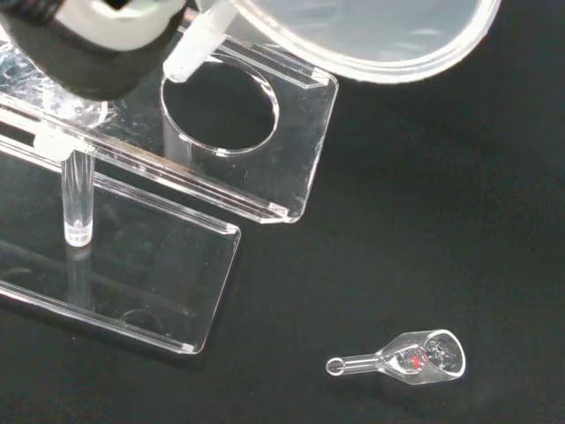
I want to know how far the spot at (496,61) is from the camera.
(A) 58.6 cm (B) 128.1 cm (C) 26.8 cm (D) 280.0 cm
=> A
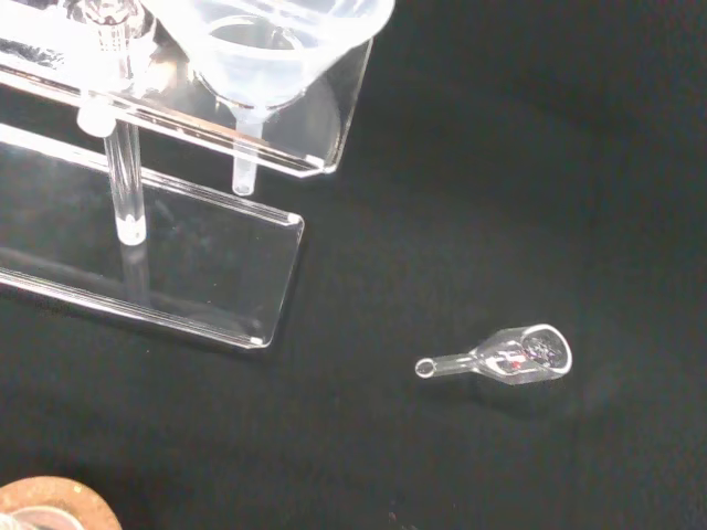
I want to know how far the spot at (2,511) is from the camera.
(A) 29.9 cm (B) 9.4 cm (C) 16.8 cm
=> A
